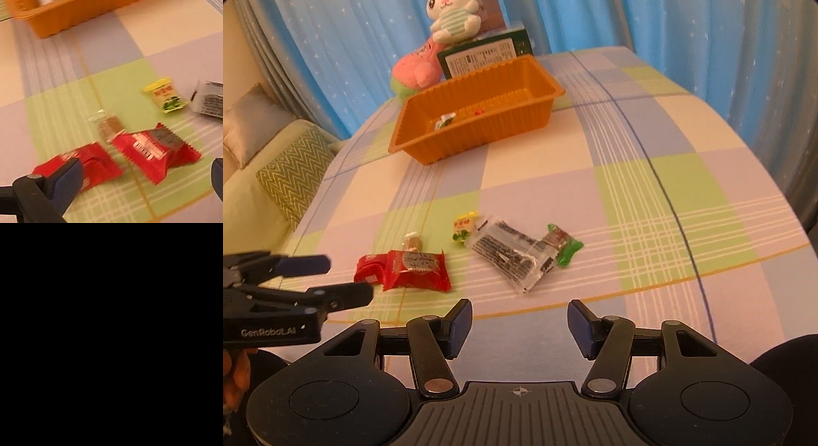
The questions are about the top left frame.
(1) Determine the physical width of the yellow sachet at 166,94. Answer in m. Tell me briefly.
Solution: About 0.026m.
